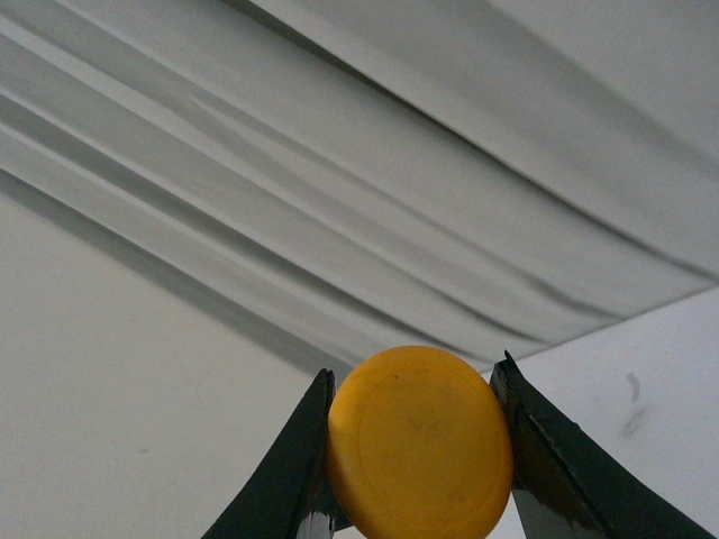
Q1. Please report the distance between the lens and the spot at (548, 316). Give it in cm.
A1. 53.5

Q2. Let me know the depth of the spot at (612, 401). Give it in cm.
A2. 45.5

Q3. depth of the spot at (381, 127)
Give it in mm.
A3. 375

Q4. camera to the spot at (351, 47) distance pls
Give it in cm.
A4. 31.6

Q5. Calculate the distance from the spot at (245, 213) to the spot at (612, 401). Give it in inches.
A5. 18.3

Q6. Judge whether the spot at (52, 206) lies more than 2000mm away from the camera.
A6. nope

